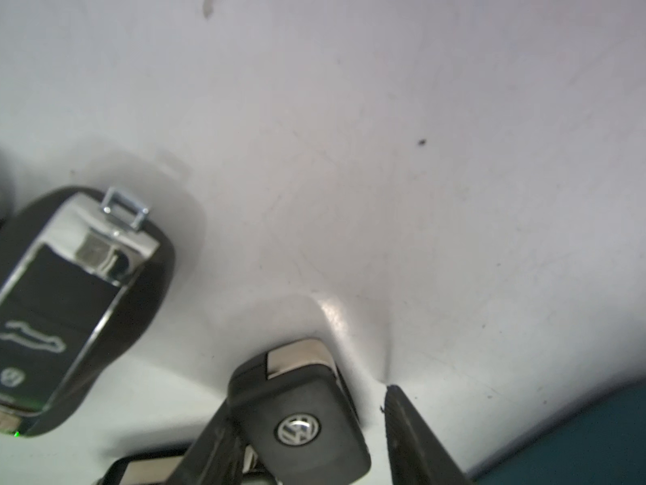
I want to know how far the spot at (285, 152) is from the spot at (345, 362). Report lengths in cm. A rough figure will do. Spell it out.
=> Seven centimetres.
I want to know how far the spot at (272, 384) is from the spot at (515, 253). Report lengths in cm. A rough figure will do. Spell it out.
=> Eight centimetres.
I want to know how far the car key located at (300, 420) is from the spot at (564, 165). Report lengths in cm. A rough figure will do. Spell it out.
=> Nine centimetres.
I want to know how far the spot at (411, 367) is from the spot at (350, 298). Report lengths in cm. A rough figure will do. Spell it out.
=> Four centimetres.
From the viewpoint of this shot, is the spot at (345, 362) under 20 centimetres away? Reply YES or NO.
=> YES.
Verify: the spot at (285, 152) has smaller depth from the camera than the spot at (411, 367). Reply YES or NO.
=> YES.
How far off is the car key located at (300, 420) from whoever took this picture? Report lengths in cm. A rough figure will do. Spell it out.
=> Seven centimetres.
